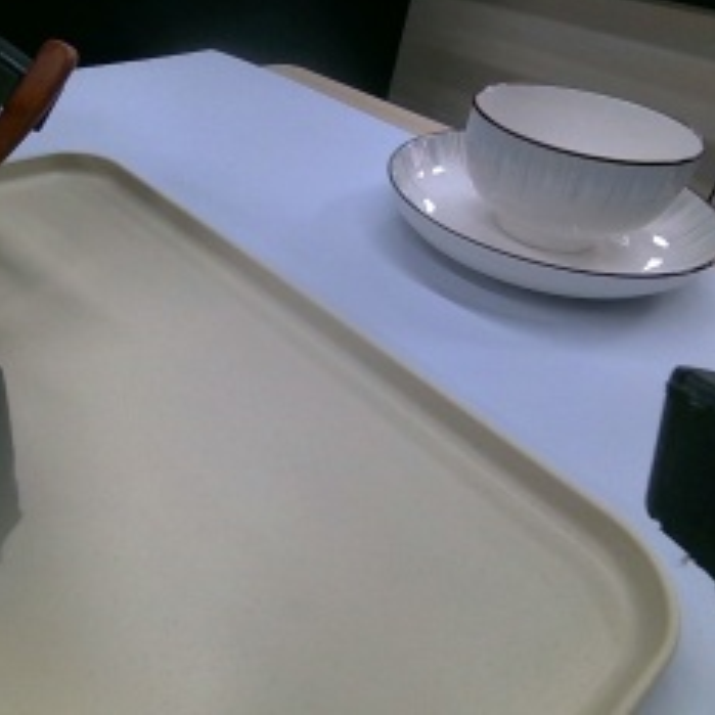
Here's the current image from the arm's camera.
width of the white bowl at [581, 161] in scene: 9.8 cm
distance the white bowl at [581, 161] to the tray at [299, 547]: 21.6 cm
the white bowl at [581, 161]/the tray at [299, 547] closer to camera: The tray
